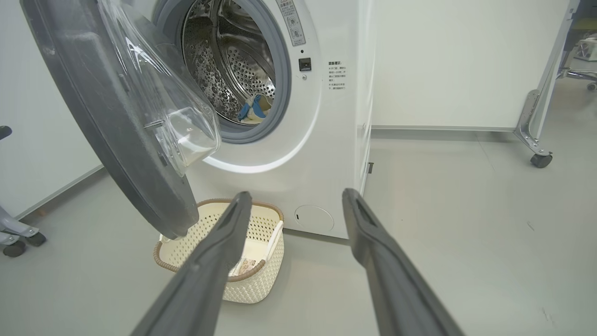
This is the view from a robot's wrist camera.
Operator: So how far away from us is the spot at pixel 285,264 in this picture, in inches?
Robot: About 23.6 in
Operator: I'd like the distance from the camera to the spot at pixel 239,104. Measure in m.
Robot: About 0.705 m
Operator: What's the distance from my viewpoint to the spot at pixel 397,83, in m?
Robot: About 0.943 m
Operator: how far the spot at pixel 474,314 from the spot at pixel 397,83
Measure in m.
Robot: About 0.808 m
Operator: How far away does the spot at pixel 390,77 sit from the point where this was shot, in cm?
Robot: About 93.6 cm
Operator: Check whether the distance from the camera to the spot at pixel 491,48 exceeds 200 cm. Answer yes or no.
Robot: No
